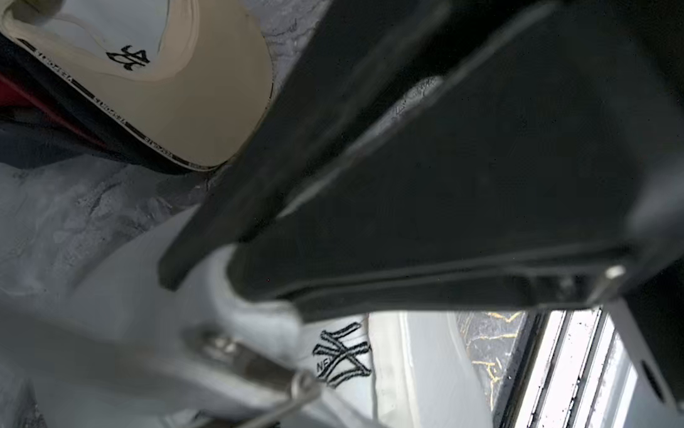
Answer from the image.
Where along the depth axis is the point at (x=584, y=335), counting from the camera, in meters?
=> 0.343 m.
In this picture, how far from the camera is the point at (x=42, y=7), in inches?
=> 13.4 in.
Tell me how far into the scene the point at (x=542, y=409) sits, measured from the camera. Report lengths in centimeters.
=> 34.0 cm.
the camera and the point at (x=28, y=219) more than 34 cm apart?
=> Yes.
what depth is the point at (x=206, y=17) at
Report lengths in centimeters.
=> 38.5 cm.
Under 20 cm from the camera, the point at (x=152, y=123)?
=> No.
